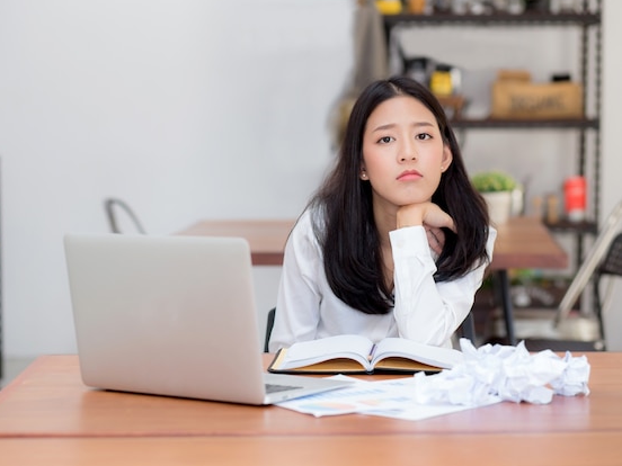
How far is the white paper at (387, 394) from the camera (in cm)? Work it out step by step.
Endpoints: (285, 401), (472, 407)
Real span ≈ 26.2 cm
Span in the image = √((472 − 285)² + (407 − 401)²) = 187 px
Focal length ≈ 1600 px
Depth = focal length × real span / span in the image = 1600 × 26.2 / 187 = 224.2 cm
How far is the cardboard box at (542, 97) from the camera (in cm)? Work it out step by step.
Endpoints: (491, 94), (582, 96)
Real span ≈ 31.1 cm
Span in the image = √((582 − 491)² + (96 − 94)²) = 91 px
Depth = focal length × real span / span in the image = 1600 × 31.1 / 91 = 546.8 cm
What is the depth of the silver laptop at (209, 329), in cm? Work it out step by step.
Endpoints: (81, 375), (345, 384)
Real span ≈ 37.3 cm
Span in the image = √((345 − 81)² + (384 − 375)²) = 264 px
Depth = focal length × real span / span in the image = 1600 × 37.3 / 264 = 226.1 cm
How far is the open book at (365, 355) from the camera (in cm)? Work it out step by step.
Endpoints: (275, 355), (462, 354)
Real span ≈ 28.8 cm
Span in the image = √((462 − 275)² + (355 − 354)²) = 187 px
Depth = focal length × real span / span in the image = 1600 × 28.8 / 187 = 246.4 cm
